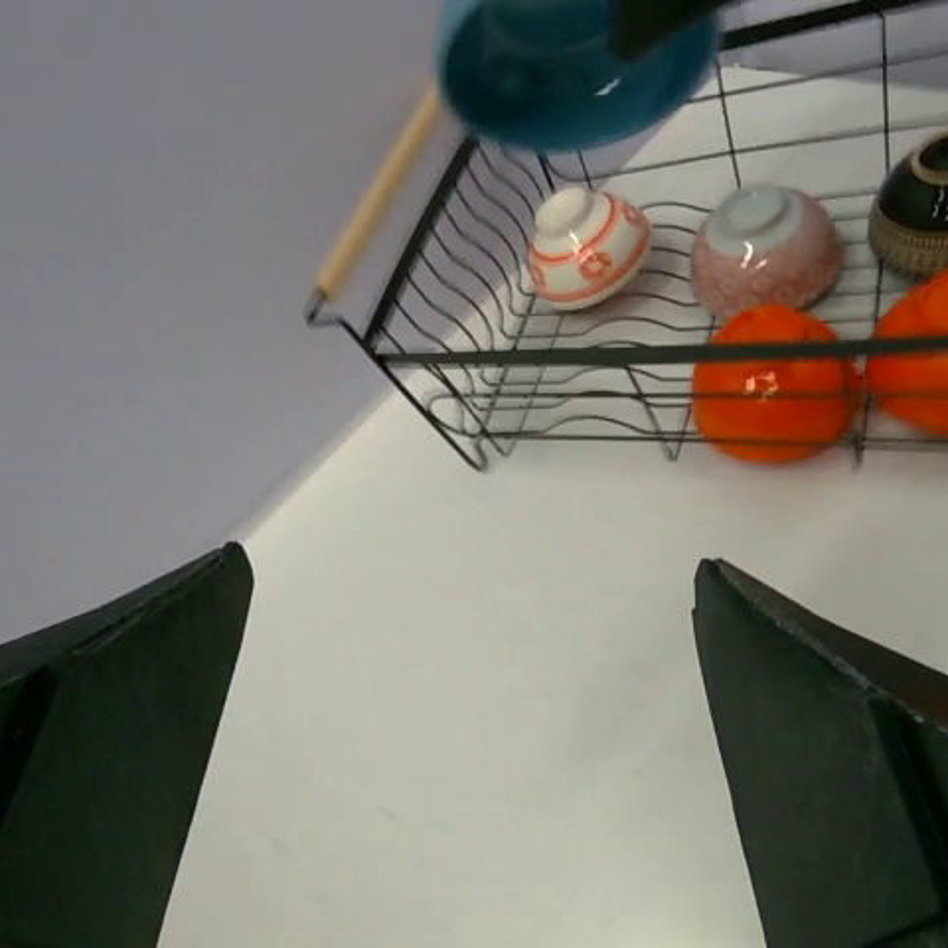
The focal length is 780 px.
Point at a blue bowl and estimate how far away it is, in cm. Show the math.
Position in the image: (532, 78)
Opposite edges: (439, 76), (704, 76)
Apparent span = 704 − 439 = 265 px
Actual span ≈ 11.4 cm
Depth = focal length × actual span / apparent span = 780 × 11.4 / 265 = 33.6 cm
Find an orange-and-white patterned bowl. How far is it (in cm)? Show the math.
Position in the image: (589, 245)
Opposite edges: (578, 309), (599, 192)
Apparent span = √((599 − 578)² + (309 − 192)²) = 119 px
Actual span ≈ 9.7 cm
Depth = focal length × actual span / apparent span = 780 × 9.7 / 119 = 63.6 cm
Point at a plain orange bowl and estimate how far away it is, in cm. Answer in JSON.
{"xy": [769, 413], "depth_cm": 47.8}
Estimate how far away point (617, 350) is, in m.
0.437
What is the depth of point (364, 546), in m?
0.633
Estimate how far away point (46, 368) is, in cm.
54.6
